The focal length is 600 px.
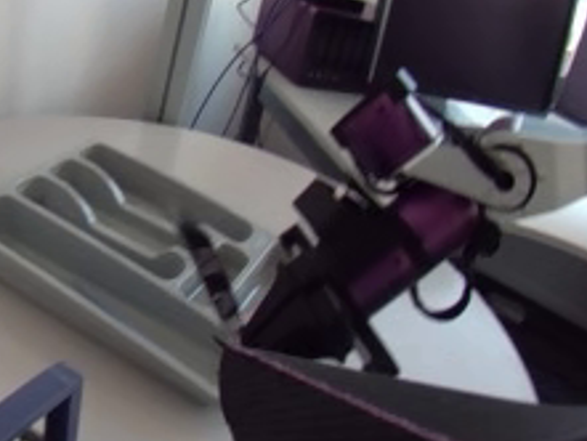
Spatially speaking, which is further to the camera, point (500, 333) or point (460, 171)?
point (500, 333)

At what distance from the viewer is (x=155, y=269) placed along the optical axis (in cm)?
67.6

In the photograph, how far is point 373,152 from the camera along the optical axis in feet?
1.315

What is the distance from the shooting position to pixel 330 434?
0.071 m

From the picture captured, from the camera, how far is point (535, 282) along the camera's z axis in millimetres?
2312

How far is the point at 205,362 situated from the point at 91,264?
0.165m

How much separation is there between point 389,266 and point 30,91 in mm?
863

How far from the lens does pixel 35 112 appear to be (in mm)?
1054

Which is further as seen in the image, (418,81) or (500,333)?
(418,81)

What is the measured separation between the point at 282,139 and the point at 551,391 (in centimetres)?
142.1

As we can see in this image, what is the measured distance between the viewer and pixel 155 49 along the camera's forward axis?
1.404 meters

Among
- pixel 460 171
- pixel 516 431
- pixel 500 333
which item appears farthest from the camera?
pixel 500 333

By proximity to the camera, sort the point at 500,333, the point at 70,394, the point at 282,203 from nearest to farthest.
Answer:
the point at 70,394, the point at 500,333, the point at 282,203

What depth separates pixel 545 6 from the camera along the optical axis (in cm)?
144.0

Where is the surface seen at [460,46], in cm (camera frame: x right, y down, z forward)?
(42.1, -39.4, 136.8)

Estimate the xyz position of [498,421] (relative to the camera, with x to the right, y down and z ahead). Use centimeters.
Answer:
(2.4, 2.1, 6.1)

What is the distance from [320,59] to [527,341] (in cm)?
154.6

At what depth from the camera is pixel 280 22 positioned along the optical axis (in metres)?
1.436

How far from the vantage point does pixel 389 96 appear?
0.392m

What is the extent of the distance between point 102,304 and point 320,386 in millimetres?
586

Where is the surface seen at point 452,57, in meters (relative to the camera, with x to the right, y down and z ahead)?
(0.399, -0.370, 1.373)

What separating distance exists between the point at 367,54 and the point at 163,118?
25.58 inches

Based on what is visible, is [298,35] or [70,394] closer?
[70,394]
